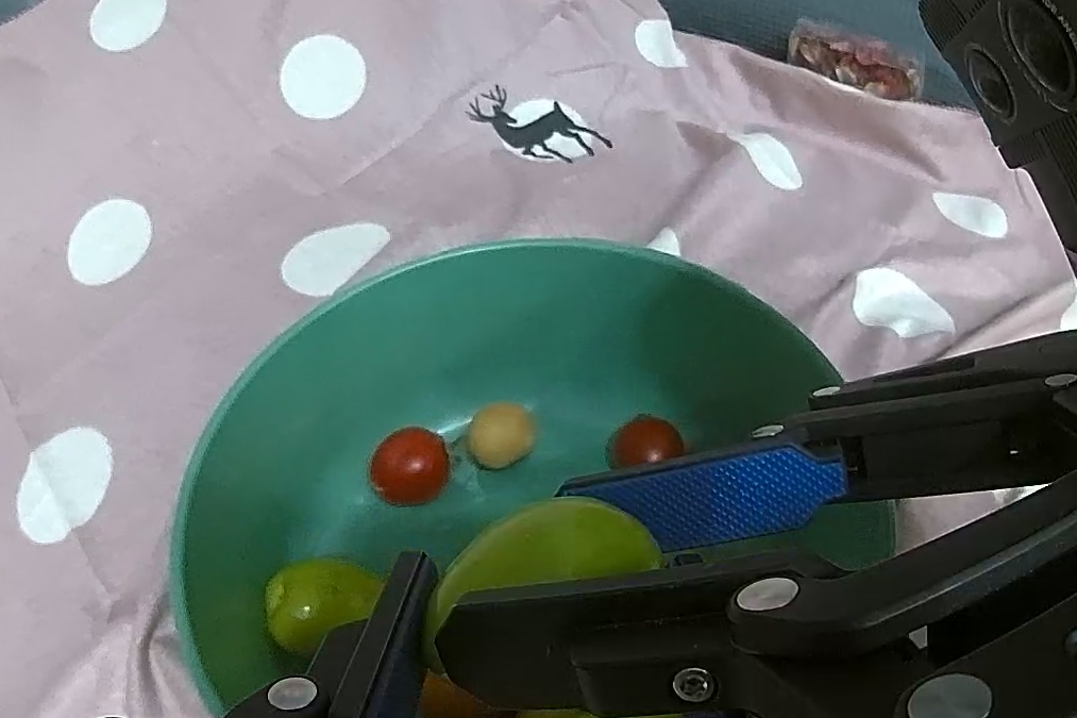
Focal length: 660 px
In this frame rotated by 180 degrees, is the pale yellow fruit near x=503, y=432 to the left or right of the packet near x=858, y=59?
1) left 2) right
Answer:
2
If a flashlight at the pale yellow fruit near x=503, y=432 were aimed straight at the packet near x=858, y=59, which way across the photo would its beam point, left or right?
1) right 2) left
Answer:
1
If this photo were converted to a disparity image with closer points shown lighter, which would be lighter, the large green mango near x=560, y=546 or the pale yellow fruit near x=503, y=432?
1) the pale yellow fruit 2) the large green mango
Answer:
2
